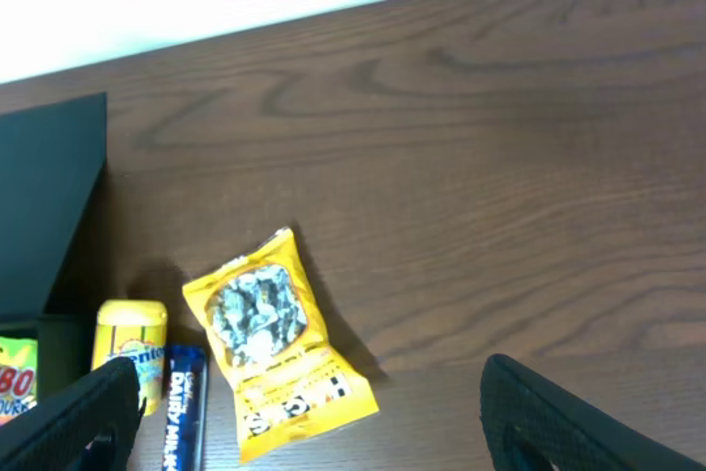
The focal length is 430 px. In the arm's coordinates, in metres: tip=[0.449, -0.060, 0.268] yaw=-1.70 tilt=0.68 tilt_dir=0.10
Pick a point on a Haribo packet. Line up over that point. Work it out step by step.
Haribo packet: pixel (302, 393)
Spot straight below the gripper: (363, 350)
Error right in the picture ≈ -0.046 m
Error up in the picture ≈ -0.032 m
Picture right, in the arm's axes = (cos(yaw), sin(yaw)) = (cos(-1.70), sin(-1.70)) = (-0.129, -0.992)
Picture up, in the arm's axes = (-sin(yaw), cos(yaw)) = (0.992, -0.129)
Move = error right · picture right + error up · picture up = -0.046 · (-0.129, -0.992) + (-0.032) · (0.992, -0.129) = (-0.026, 0.050) m
Target = tip + move = (0.449, -0.060) + (-0.026, 0.050) = (0.423, -0.010) m
Distance to move = √((-0.026)² + 0.050²) = 0.056 m
Lined up before the move (within 0.02 m)? 0.056 ≥ 0.02, so no
